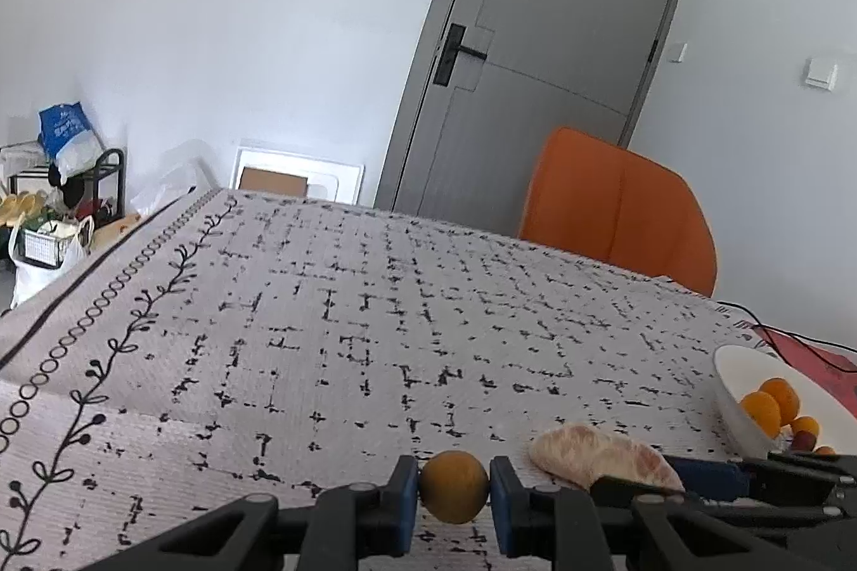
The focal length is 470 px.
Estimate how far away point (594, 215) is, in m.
0.80
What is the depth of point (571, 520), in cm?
8.7
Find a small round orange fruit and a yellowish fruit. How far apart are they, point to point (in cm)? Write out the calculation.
Small round orange fruit: pixel (762, 408), depth ~ 26.9 cm
Yellowish fruit: pixel (452, 480), depth ~ 13.4 cm
Offset across the image ~ 20.7 cm
Depth offset = 26.9 - 13.4 = 13.5 cm
Total distance = sqrt(offset across the image**2 + depth offset**2) = sqrt(20.7**2 + 13.5**2) = 24.7 cm
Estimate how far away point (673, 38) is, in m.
1.37
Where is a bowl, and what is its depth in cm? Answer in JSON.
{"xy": [740, 368], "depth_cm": 34.1}
